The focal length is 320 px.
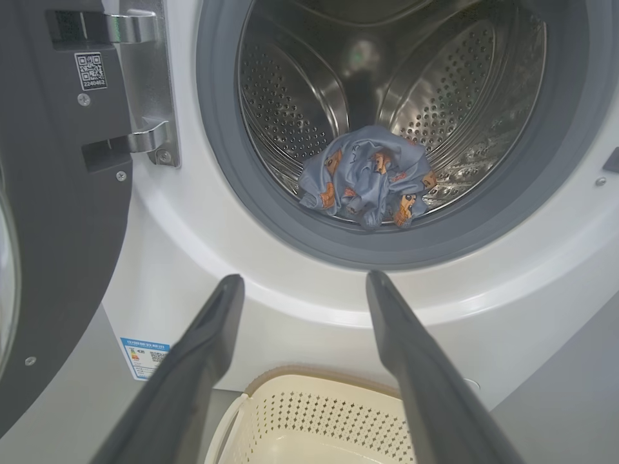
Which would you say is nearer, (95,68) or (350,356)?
(95,68)

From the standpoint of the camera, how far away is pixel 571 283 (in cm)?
32.4

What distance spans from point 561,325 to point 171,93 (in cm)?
48.5

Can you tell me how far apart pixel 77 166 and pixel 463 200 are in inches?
14.41

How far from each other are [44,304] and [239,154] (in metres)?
0.18

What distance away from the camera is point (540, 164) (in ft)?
0.91

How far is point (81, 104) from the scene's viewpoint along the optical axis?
180 millimetres

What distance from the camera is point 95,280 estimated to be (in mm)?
236

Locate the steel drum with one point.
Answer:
[449, 83]

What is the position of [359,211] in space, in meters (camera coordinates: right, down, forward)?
(0.059, -0.024, 0.367)

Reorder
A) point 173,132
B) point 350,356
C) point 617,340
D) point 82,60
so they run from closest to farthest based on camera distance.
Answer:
point 82,60
point 173,132
point 350,356
point 617,340

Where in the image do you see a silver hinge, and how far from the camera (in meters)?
[150, 83], 0.229 meters

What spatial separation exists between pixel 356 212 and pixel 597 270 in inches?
10.14

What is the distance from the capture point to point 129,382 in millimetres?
497

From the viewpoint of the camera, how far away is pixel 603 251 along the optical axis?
298 mm

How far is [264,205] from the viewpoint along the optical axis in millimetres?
304

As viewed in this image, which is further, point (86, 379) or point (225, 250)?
point (86, 379)

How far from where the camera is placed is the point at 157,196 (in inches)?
11.58

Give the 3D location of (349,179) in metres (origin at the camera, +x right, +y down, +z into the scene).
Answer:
(0.047, -0.060, 0.359)
